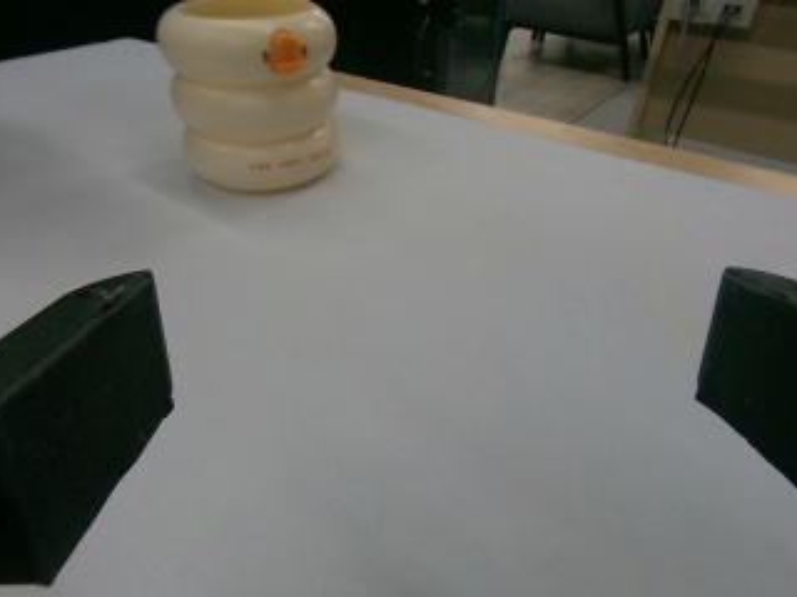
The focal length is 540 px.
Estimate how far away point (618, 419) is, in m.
0.201
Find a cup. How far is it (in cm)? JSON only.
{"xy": [250, 95], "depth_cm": 30.3}
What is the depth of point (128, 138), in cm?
40.7
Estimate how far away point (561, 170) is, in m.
0.380
